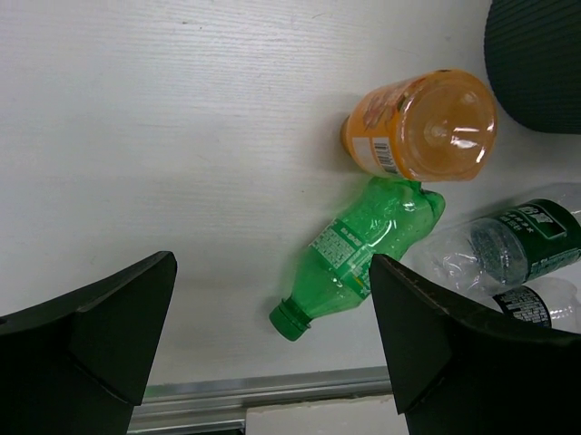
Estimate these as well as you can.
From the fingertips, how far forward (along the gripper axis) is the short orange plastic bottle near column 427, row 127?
7.3 cm
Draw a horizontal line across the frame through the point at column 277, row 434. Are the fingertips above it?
yes
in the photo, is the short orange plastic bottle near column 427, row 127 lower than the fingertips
no
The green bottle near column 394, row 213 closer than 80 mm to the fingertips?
no
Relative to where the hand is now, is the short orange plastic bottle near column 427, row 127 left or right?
right
